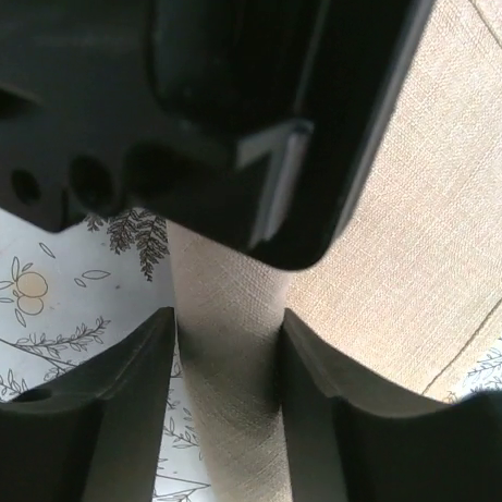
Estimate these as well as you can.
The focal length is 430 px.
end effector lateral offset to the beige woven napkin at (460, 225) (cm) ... 9.2 right
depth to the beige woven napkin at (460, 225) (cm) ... 16.6
